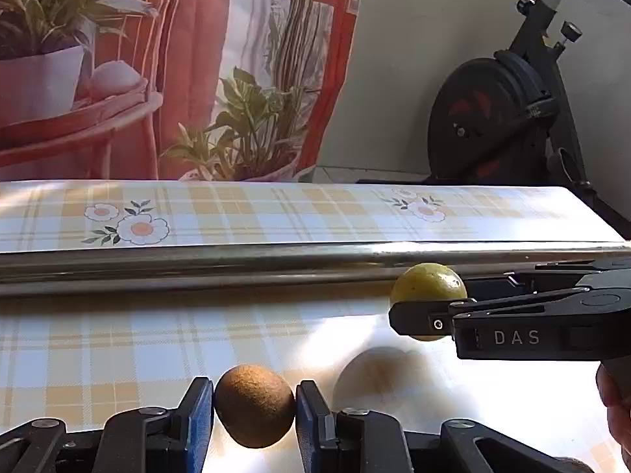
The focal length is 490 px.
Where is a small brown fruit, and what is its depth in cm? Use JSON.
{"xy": [254, 405], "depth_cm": 14.4}
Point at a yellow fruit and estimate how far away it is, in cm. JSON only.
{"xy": [428, 282], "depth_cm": 25.8}
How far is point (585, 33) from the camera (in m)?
1.011
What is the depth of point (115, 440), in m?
0.091
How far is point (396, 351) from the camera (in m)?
0.293
